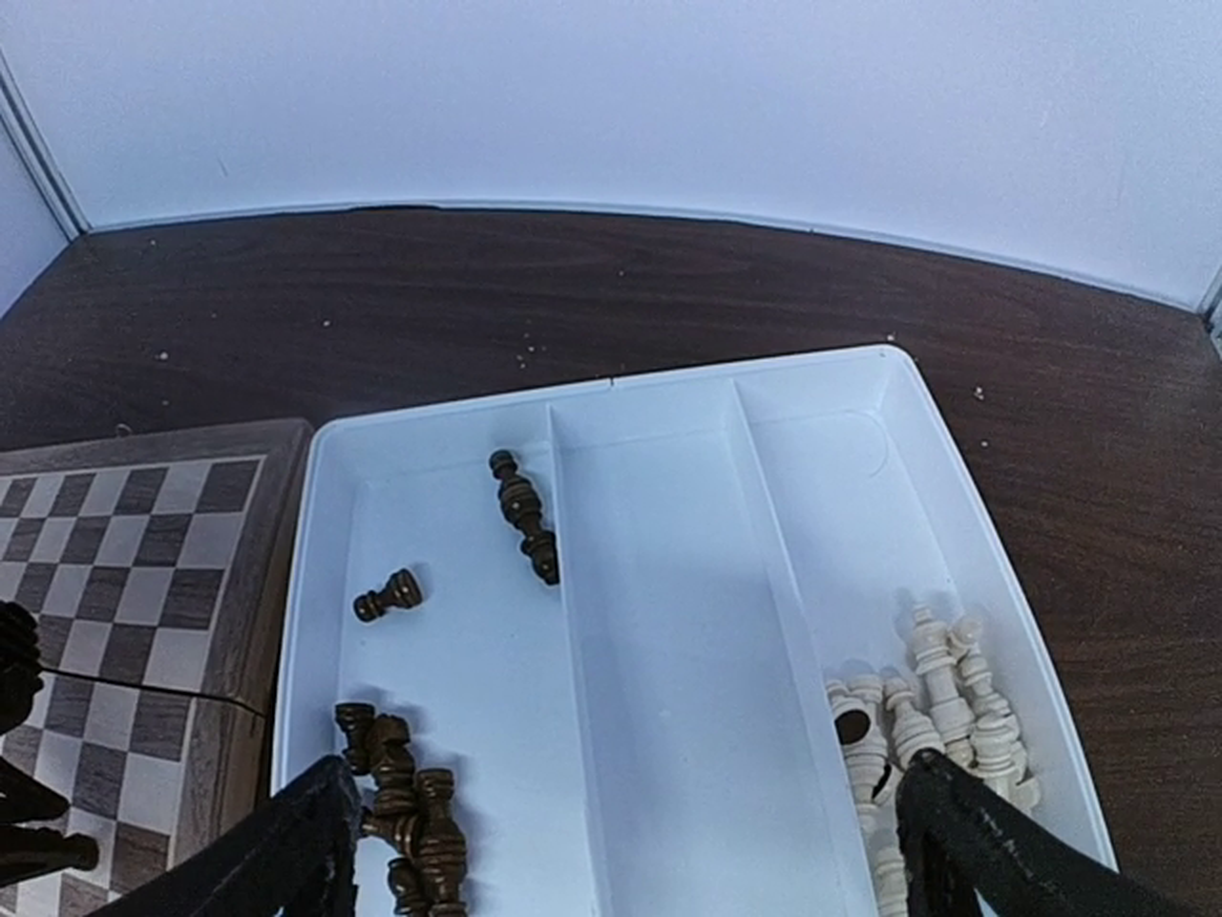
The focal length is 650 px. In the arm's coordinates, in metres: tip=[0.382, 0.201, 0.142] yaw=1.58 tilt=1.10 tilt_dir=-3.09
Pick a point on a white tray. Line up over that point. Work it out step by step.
White tray: at (757, 516)
Where the gripper would land: (660, 852)
Error right in the image: about 0.044 m
Error up in the image: about 0.129 m
Image right, in the arm's axes = (cos(yaw), sin(yaw)) = (cos(1.58), sin(1.58)) = (-0.009, 1.000)
Image up, in the arm's axes = (-sin(yaw), cos(yaw)) = (-1.000, -0.009)
Move = error right * image right + error up * image up = 0.044 * (-0.009, 1.000) + 0.129 * (-1.000, -0.009) = (-0.129, 0.043) m
Target = tip + move = (0.382, 0.201) + (-0.129, 0.043) = (0.253, 0.244) m
Length of the move = sqrt((-0.129)^2 + 0.043^2) = 0.136 m
Lined up before moving (within 0.02 m)? 0.136 >= 0.02, so no
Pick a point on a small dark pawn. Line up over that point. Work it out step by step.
Small dark pawn: at (401, 593)
Where the gripper would land: (660, 852)
Error right in the image: about -0.099 m
Error up in the image: about 0.097 m
Image right, in the arm's axes = (cos(yaw), sin(yaw)) = (cos(1.58), sin(1.58)) = (-0.009, 1.000)
Image up, in the arm's axes = (-sin(yaw), cos(yaw)) = (-1.000, -0.009)
Move = error right * image right + error up * image up = -0.099 * (-0.009, 1.000) + 0.097 * (-1.000, -0.009) = (-0.096, -0.100) m
Target = tip + move = (0.382, 0.201) + (-0.096, -0.100) = (0.286, 0.101) m
Length of the move = sqrt((-0.096)^2 + (-0.100)^2) = 0.139 m
Lined up before moving (within 0.02 m)? 0.139 >= 0.02, so no
